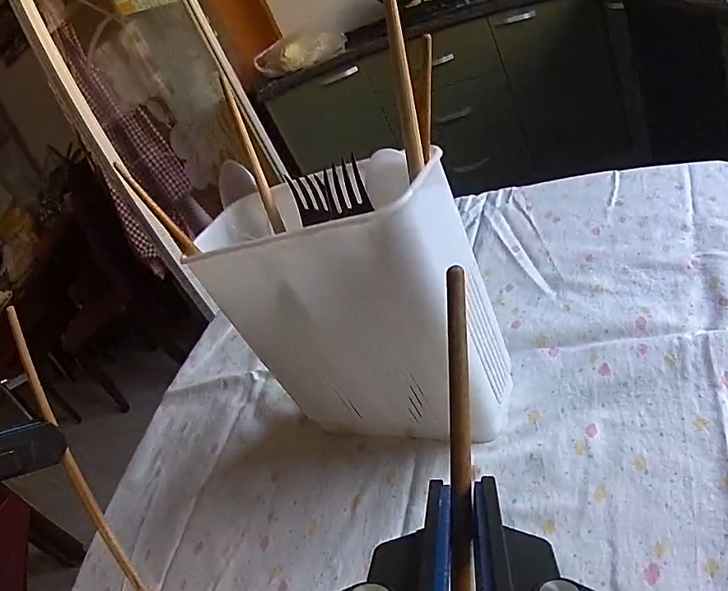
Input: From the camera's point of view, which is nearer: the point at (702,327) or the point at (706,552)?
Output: In the comparison between the point at (702,327) and the point at (706,552), the closer to the camera is the point at (706,552).
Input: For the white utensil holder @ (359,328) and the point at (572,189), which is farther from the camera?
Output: In terms of distance to the camera, between the white utensil holder @ (359,328) and the point at (572,189) the larger belongs to the point at (572,189).
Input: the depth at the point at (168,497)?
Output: Looking through the camera, the point at (168,497) is about 14 inches away.
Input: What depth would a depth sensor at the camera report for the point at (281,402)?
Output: From the lens, the point at (281,402) is about 15 inches away.
